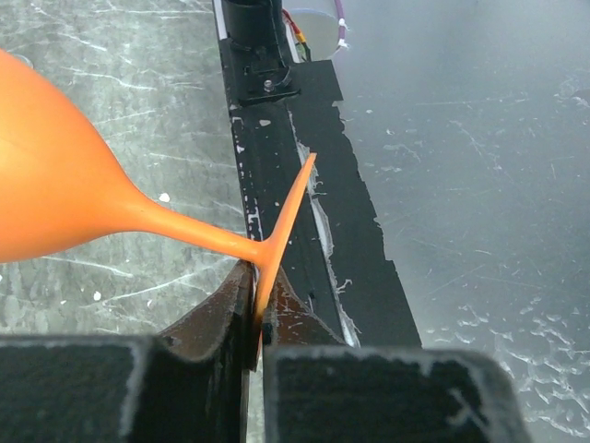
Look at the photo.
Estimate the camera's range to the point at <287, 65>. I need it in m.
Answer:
0.437 metres
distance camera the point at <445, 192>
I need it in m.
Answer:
0.368 metres
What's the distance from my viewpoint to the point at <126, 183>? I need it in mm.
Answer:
128 millimetres
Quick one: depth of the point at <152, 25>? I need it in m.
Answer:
0.499 metres
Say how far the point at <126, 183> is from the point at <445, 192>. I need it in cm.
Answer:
30.8 centimetres
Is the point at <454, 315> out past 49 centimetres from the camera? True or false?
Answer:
false
